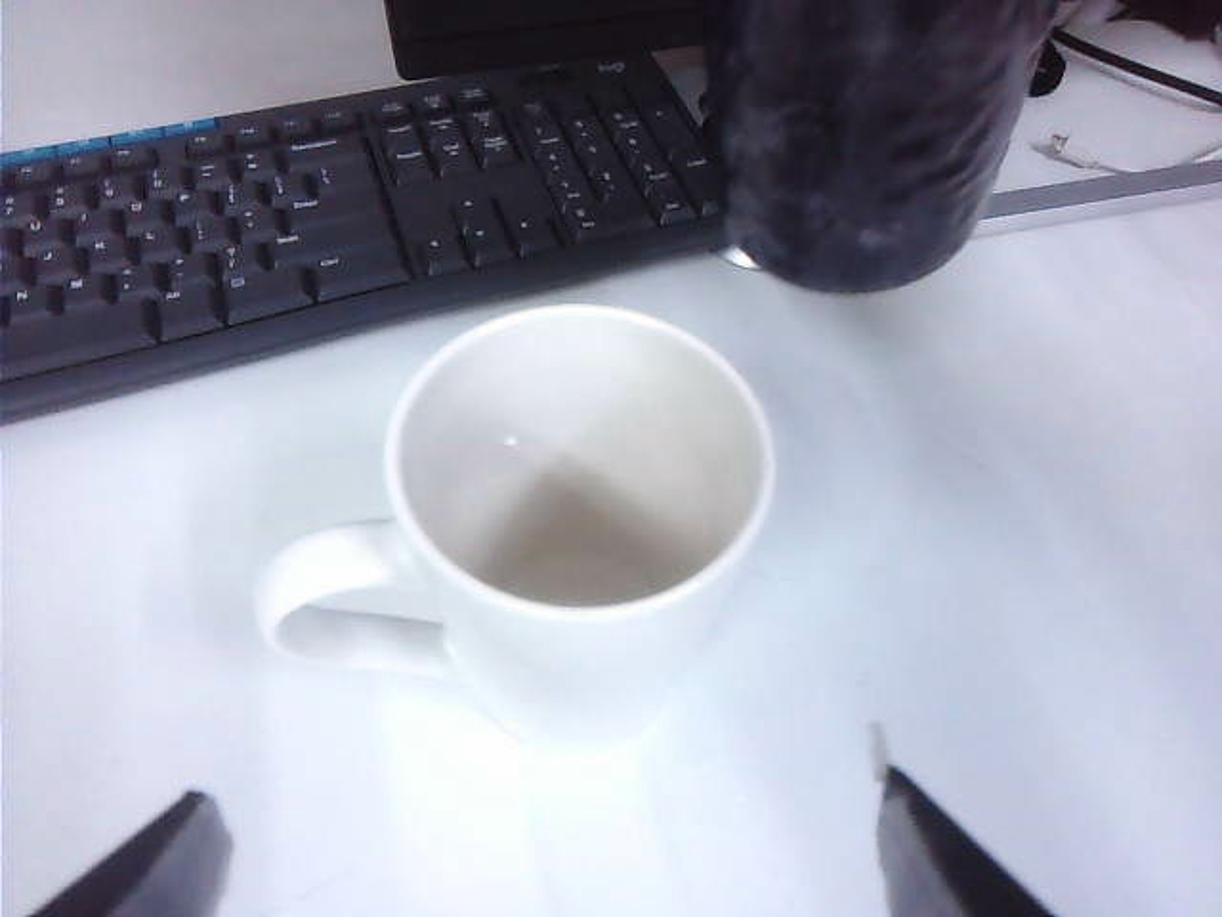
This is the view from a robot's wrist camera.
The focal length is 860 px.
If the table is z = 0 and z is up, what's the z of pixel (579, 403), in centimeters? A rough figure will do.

9 cm.

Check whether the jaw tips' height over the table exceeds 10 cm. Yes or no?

Yes.

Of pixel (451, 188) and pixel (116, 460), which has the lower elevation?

Pixel (116, 460).

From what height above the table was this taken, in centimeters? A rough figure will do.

28 cm.

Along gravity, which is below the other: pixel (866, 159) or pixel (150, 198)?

Pixel (150, 198).

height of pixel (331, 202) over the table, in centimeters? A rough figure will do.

2 cm.

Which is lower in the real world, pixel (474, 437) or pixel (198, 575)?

Pixel (198, 575).

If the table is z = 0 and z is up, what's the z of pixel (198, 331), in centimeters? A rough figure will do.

2 cm.

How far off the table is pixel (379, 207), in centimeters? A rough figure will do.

2 cm.

